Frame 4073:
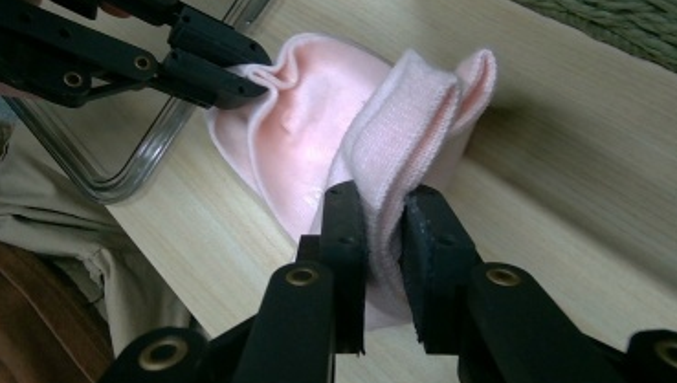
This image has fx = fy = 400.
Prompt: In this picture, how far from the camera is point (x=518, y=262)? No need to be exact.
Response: 14 cm

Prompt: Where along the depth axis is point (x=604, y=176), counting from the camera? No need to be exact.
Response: 13 cm

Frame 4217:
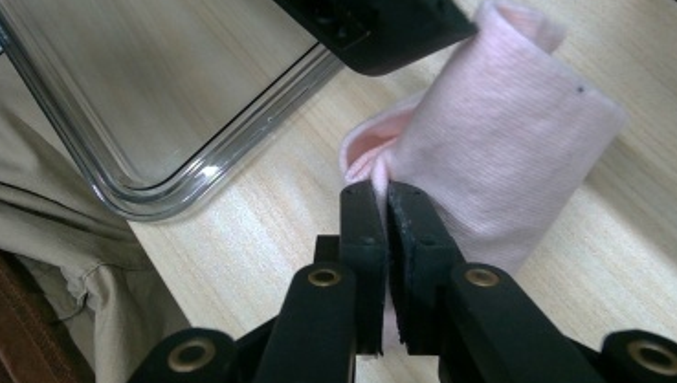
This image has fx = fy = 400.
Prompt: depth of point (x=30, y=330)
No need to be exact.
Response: 18 cm

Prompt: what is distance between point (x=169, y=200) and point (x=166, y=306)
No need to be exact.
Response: 7 cm

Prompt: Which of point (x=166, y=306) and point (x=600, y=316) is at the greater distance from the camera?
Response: point (x=166, y=306)

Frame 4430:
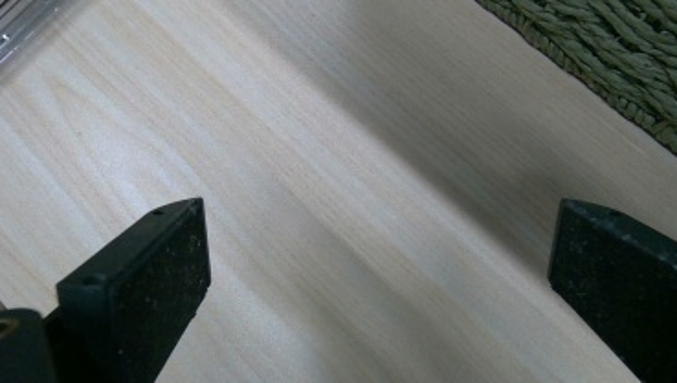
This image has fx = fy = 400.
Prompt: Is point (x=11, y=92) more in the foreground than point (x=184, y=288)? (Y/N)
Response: N

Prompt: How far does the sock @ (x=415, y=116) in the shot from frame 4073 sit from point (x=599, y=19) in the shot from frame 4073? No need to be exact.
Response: 8 cm

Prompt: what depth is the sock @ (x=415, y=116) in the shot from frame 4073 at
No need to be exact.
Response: 9 cm

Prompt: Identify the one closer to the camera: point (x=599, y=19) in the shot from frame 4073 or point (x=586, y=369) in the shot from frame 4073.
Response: point (x=586, y=369) in the shot from frame 4073

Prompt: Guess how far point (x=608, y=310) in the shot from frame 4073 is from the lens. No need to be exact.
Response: 13 cm

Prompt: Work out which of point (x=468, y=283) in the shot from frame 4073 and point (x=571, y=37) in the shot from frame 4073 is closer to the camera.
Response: point (x=468, y=283) in the shot from frame 4073

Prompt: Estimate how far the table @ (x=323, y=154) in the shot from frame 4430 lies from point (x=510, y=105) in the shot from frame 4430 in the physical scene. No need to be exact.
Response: 7 cm

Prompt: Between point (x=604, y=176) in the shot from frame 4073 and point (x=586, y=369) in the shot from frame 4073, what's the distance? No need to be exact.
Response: 11 cm

